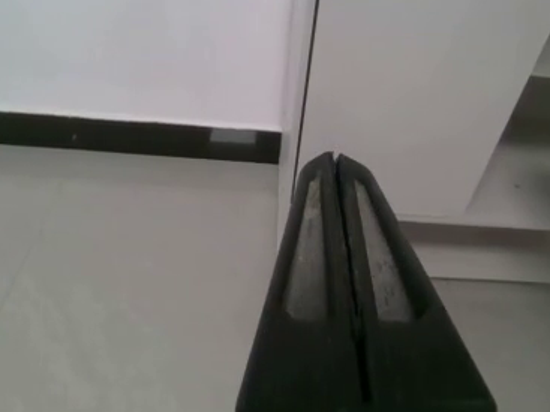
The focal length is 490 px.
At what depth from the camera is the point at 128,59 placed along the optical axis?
27.38 inches

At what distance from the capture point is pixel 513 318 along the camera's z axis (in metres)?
0.652

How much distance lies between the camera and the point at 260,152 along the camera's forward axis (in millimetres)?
785

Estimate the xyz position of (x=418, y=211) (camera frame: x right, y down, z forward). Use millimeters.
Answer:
(176, 7, 592)

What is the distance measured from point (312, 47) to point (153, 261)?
370mm

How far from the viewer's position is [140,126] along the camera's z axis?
75.9 cm

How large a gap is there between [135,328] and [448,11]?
484 mm

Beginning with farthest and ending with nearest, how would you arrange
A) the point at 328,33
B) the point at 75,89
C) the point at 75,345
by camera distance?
the point at 75,89
the point at 75,345
the point at 328,33

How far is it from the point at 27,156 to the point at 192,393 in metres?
0.467

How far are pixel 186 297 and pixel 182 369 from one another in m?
0.096

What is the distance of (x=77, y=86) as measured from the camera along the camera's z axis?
724mm

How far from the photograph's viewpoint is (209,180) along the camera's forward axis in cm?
76.6

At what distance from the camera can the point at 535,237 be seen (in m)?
0.716

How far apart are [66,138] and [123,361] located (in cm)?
38.1

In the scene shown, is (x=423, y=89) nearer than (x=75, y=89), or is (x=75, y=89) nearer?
(x=423, y=89)

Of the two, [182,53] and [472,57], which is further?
[182,53]

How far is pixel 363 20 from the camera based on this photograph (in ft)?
1.386

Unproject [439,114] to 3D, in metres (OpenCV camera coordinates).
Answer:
(0.168, -0.093, 0.488)

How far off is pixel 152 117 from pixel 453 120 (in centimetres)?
45.7

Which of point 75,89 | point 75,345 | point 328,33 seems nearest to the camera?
point 328,33

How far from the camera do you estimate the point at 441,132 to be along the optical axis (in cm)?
50.4

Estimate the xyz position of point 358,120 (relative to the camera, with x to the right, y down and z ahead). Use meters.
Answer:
(0.086, -0.088, 0.495)
